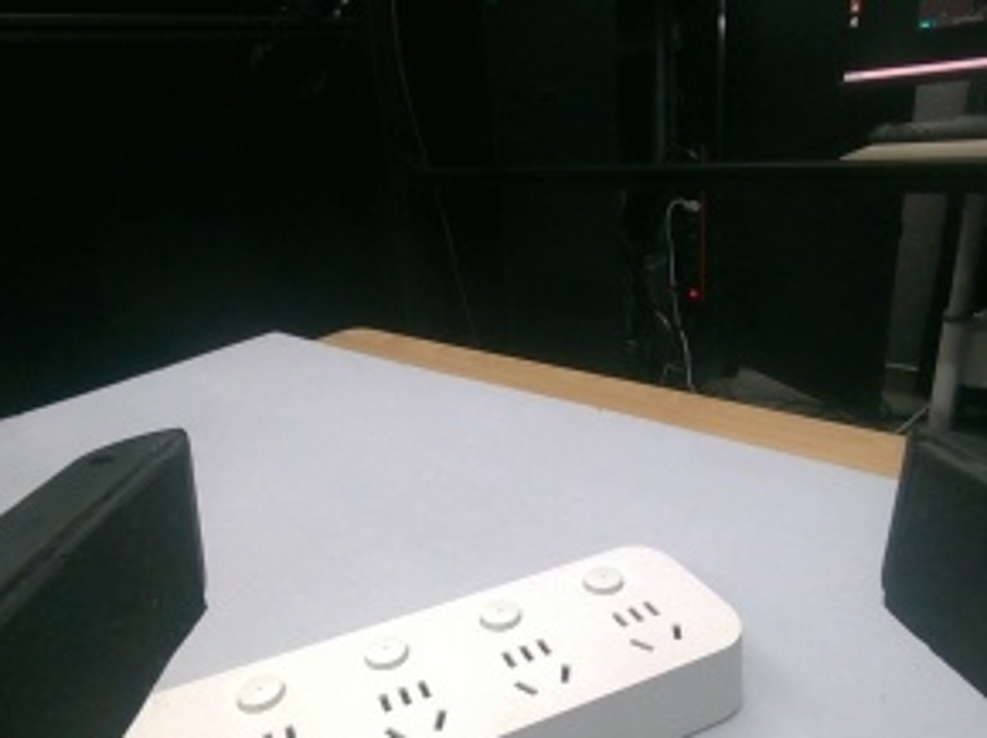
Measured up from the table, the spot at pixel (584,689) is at 0.032 m.
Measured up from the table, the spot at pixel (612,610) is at 0.032 m.
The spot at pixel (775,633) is 0.000 m above the table.
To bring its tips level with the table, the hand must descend 0.152 m.
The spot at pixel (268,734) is 0.030 m above the table.
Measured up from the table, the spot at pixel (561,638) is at 0.032 m.
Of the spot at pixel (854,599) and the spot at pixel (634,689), the spot at pixel (854,599) is lower.
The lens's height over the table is 0.199 m.
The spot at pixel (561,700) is 0.031 m above the table.
